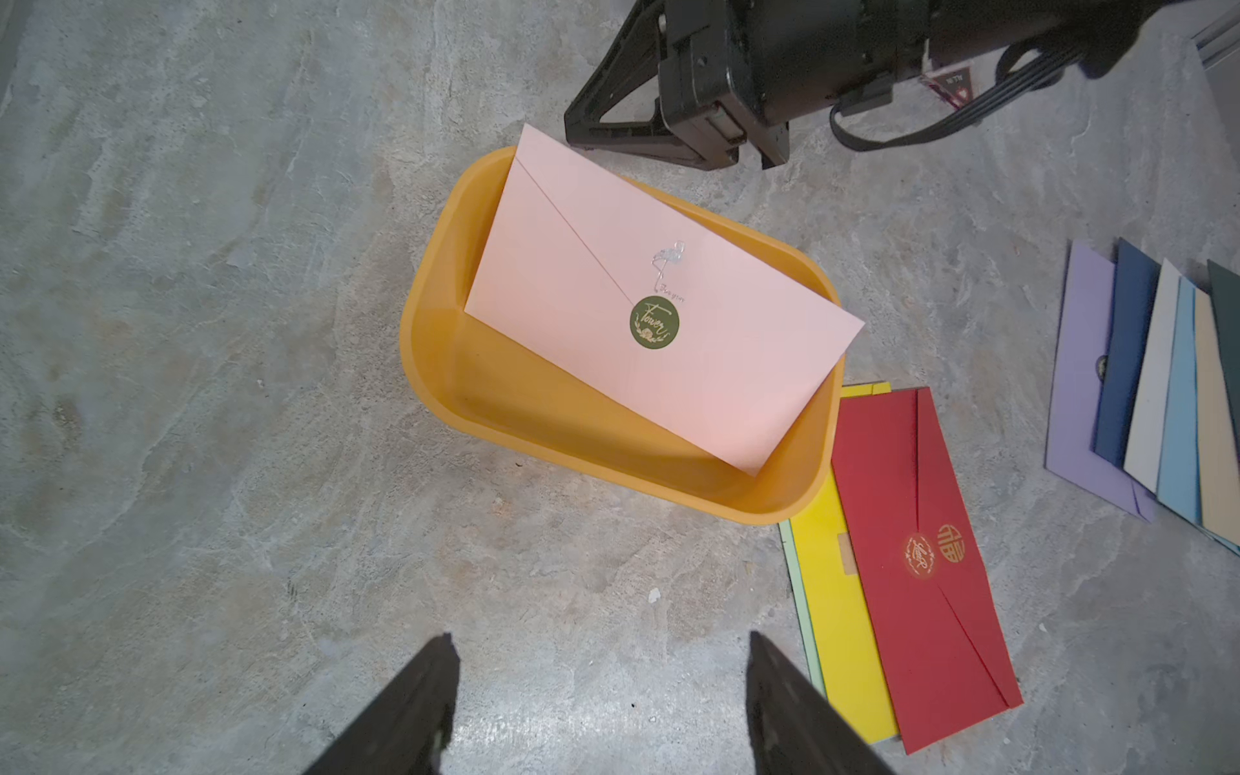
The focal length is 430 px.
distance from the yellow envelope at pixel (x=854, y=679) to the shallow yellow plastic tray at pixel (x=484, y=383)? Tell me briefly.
Just about 30.5cm.
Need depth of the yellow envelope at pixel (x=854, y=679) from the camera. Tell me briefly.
Approximately 28.7cm.
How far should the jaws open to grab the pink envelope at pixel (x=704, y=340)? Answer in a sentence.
I'd say 11.1cm.
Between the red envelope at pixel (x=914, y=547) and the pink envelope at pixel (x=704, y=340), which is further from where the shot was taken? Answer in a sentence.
The red envelope is more distant.
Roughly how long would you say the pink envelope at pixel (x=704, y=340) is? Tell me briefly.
Roughly 21.7cm.
